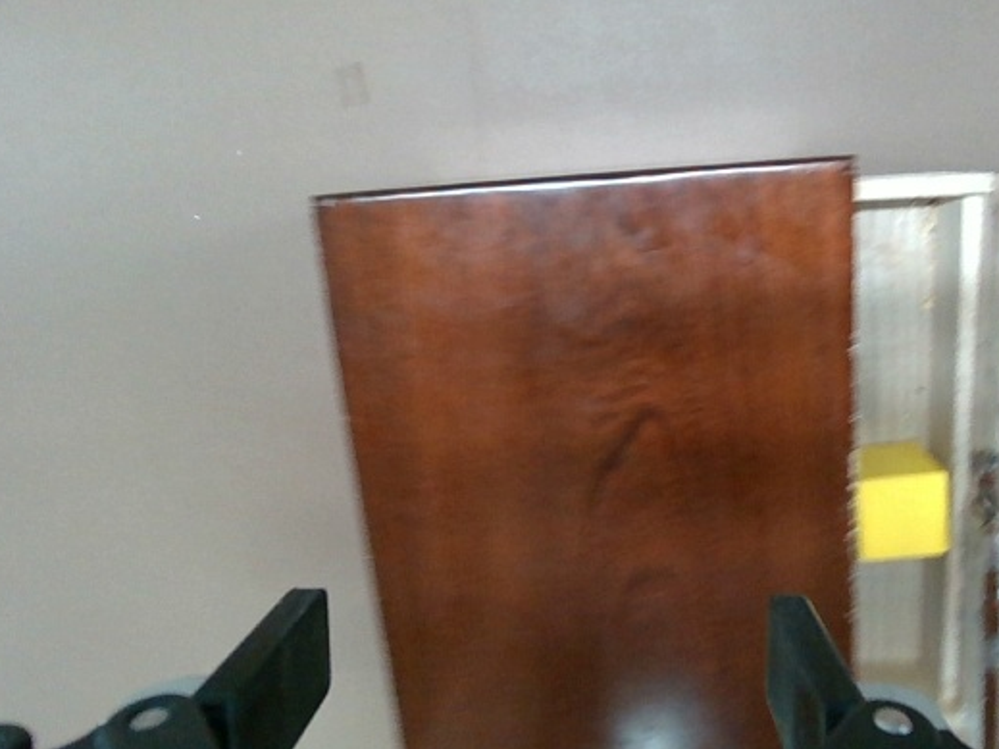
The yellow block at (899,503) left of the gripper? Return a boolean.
false
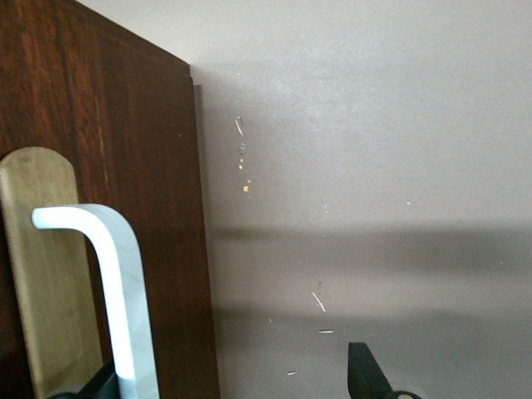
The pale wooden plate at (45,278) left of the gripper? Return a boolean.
true
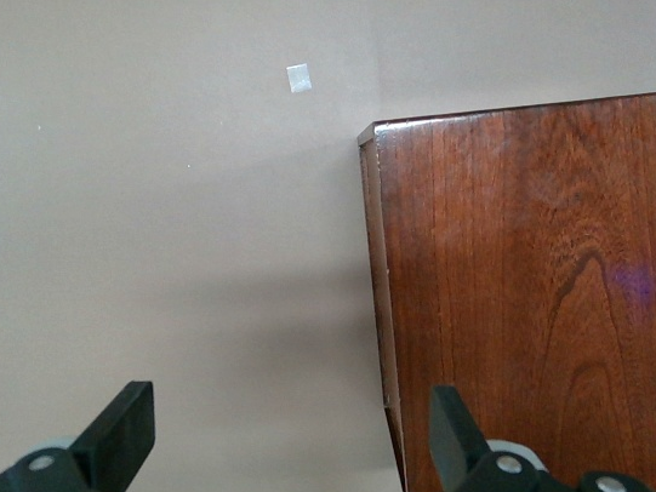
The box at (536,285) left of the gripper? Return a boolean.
false
